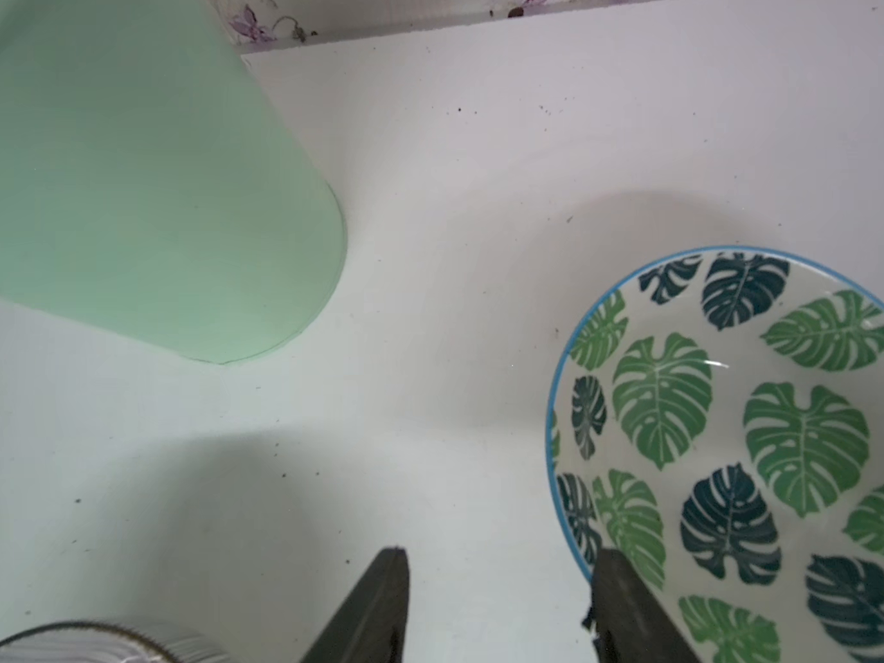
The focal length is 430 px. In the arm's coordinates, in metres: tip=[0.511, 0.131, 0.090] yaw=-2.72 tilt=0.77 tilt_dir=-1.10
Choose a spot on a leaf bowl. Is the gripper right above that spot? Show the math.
Leaf bowl: pixel (764, 453)
Where the gripper would land: (502, 527)
Error right in the picture ≈ 0.105 m
Error up in the picture ≈ 0.027 m
Picture right, in the arm's axes = (cos(yaw), sin(yaw)) = (cos(-2.72), sin(-2.72)) = (-0.912, -0.409)
Picture up, in the arm's axes = (-sin(yaw), cos(yaw)) = (0.409, -0.912)
Move = error right × picture right + error up × picture up = 0.105 × (-0.912, -0.409) + 0.027 × (0.409, -0.912) = (-0.085, -0.068) m
New position = tip + move = (0.511, 0.131) + (-0.085, -0.068) = (0.426, 0.063) m
Length of the move = √((-0.085)² + (-0.068)²) = 0.109 m
Lined up (within 0.02 m)? 0.109 ≥ 0.02, so no
